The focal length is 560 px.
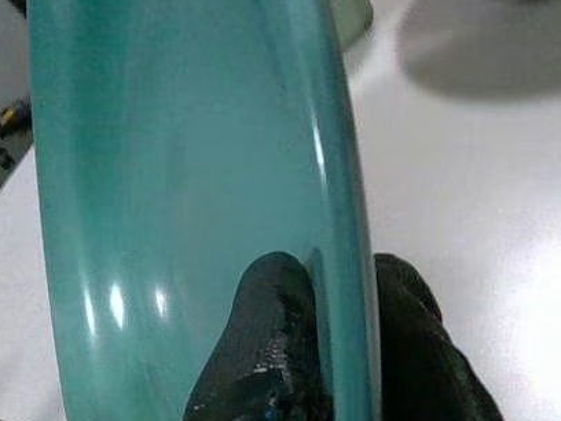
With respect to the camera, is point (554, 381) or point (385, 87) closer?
point (554, 381)

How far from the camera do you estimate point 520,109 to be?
9.23 inches

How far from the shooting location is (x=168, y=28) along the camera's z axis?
13.7 centimetres

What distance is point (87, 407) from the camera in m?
0.188

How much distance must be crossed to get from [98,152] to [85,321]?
6.0 cm

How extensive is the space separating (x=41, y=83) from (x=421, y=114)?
0.165m

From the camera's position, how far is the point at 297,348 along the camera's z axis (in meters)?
0.066

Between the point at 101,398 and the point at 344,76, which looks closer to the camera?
the point at 344,76

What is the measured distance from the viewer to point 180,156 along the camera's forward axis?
0.148 m

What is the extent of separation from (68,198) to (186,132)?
0.081m

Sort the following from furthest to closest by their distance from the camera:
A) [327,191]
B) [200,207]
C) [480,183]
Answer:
[480,183]
[200,207]
[327,191]

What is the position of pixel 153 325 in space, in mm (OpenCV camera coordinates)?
(-42, 38, 181)

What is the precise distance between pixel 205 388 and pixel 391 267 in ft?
0.105

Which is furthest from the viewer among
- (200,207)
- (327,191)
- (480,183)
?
(480,183)

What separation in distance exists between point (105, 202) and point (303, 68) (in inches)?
5.95

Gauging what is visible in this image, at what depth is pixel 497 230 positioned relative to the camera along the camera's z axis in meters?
0.210

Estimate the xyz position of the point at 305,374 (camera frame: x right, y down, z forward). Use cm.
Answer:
(0.3, 1.9, 6.3)

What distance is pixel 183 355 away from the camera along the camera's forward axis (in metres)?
0.168

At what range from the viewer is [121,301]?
0.626ft

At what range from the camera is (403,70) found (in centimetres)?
28.6

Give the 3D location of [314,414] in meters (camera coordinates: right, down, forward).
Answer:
(0.004, 0.023, 0.061)

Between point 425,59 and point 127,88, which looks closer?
point 127,88

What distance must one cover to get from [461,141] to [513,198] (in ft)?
0.129
